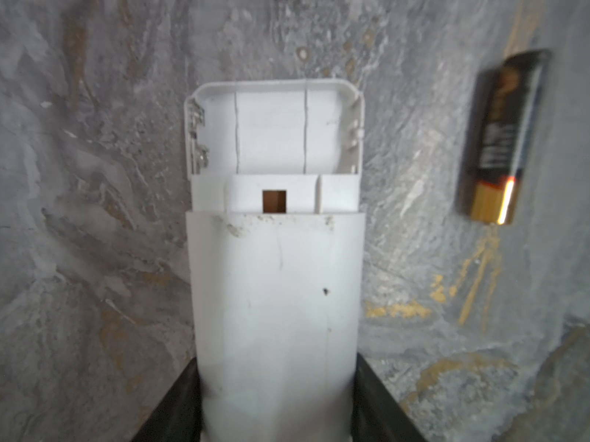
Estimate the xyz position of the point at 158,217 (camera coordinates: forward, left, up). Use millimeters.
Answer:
(88, 51, 1)

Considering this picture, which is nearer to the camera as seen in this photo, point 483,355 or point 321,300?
point 321,300

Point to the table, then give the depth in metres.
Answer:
[42,268], 0.092 metres

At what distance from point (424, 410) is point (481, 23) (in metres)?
0.125

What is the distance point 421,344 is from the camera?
0.096m

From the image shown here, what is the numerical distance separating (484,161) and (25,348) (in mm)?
190

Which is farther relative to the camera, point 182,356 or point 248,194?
point 182,356

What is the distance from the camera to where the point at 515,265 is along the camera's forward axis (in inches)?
3.55

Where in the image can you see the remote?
[275,298]

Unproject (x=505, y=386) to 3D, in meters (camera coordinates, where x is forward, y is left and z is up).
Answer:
(0.098, -0.078, -0.058)

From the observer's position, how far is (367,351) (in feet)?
0.316

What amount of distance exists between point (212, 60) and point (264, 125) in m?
0.027

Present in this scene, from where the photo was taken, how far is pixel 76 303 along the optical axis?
0.094m

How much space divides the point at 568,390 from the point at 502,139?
0.303ft

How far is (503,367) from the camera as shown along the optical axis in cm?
9.7

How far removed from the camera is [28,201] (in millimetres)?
87

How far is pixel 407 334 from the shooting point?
0.311 ft

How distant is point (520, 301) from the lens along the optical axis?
0.092 metres
